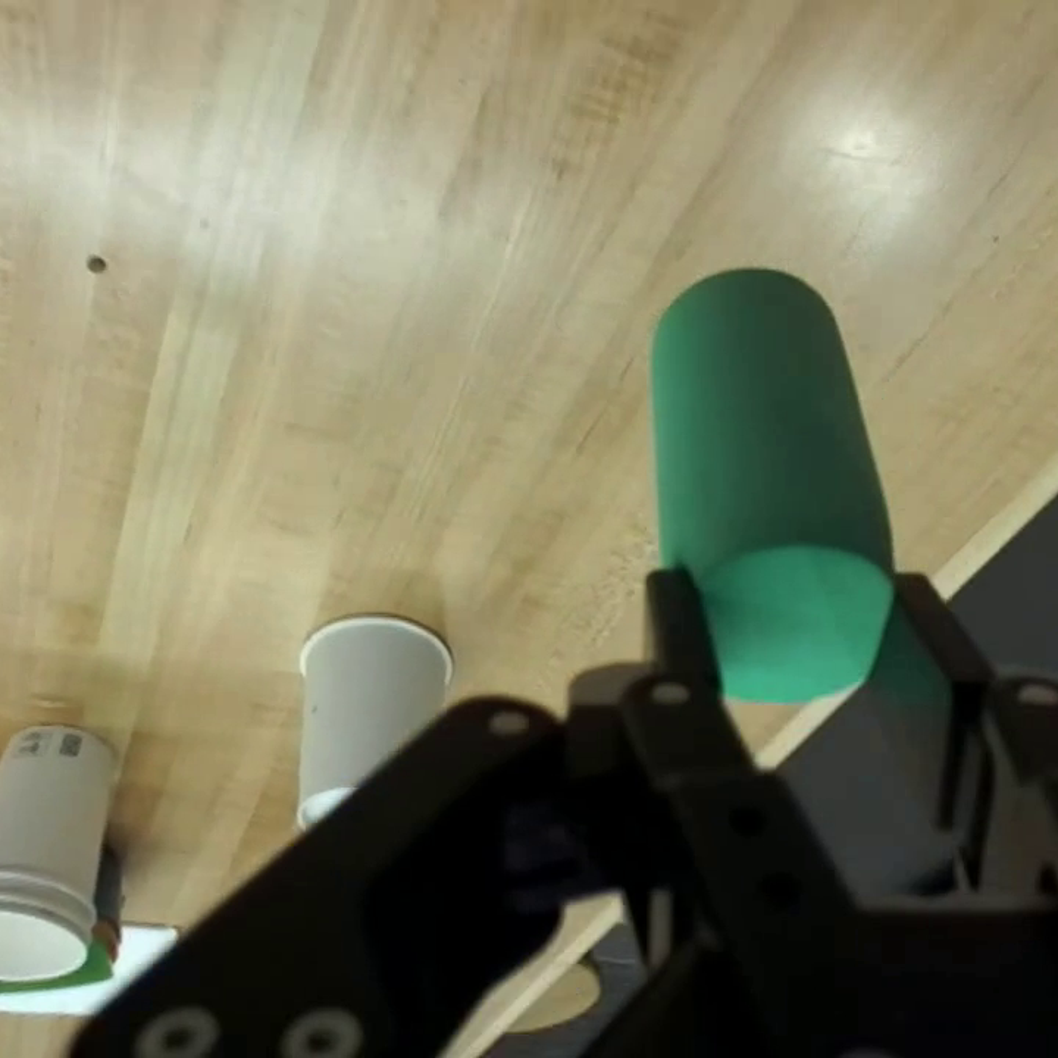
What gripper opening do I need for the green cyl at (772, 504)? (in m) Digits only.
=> 0.035
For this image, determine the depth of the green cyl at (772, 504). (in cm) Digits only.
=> 16.2
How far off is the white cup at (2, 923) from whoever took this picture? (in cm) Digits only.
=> 51.7
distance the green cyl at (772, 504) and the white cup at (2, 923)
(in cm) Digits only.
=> 51.1
